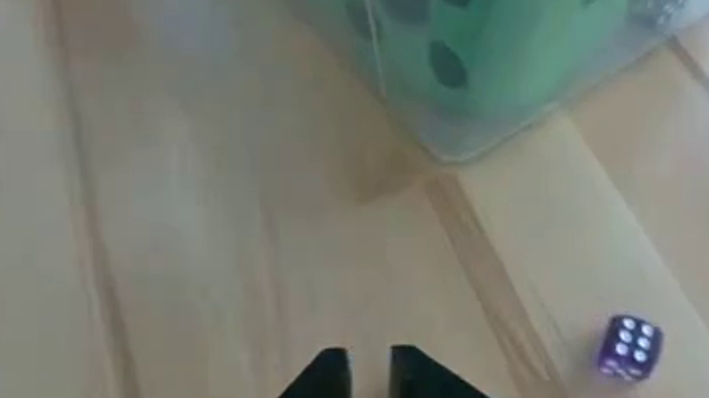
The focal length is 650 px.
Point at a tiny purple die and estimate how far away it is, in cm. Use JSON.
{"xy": [630, 349], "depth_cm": 16.7}
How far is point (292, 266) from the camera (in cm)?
20.4
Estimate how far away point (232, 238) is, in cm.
21.2
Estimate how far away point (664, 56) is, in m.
0.222
